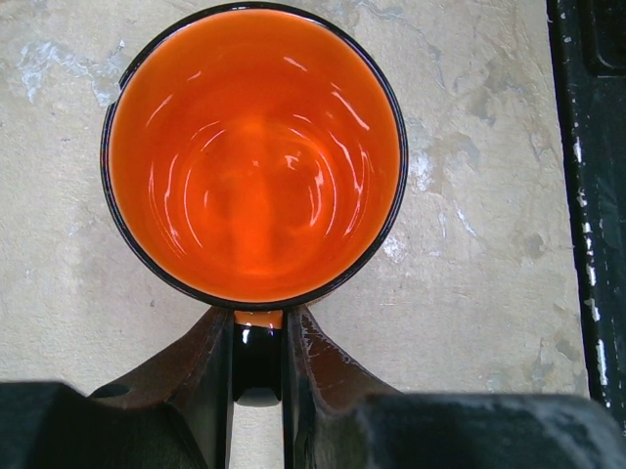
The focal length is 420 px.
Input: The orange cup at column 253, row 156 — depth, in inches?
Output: Looks like 6.1 inches.
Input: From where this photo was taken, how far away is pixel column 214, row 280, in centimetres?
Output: Somewhere near 12.9 centimetres.
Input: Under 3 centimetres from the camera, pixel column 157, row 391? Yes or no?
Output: no
